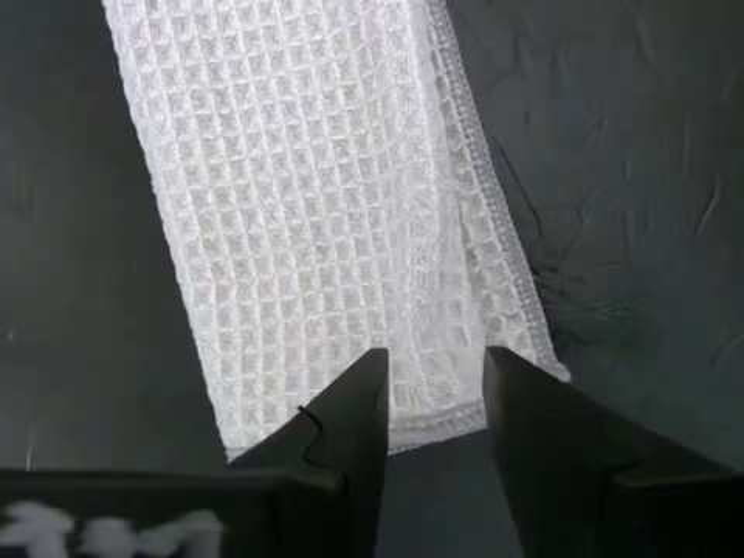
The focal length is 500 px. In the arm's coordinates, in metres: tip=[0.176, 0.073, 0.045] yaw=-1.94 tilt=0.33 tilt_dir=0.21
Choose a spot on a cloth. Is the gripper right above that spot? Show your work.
Cloth: at (341, 233)
Going straight down, the gripper lands at: (447, 333)
Offset right in the picture ≈ -0.034 m
Offset up in the picture ≈ 0.031 m
Picture right, in the arm's axes = (cos(yaw), sin(yaw)) = (cos(-1.94), sin(-1.94)) = (-0.361, -0.933)
Picture up, in the arm's axes = (-sin(yaw), cos(yaw)) = (0.933, -0.361)
Move = offset right * picture right + offset up * picture up = -0.034 * (-0.361, -0.933) + 0.031 * (0.933, -0.361) = (0.041, 0.021) m
Goal = tip + move = (0.176, 0.073) + (0.041, 0.021) = (0.217, 0.094) m
Length of the move = sqrt(0.041^2 + 0.021^2) = 0.046 m
Lined up (within 0.02 m)? 0.046 >= 0.02, so no
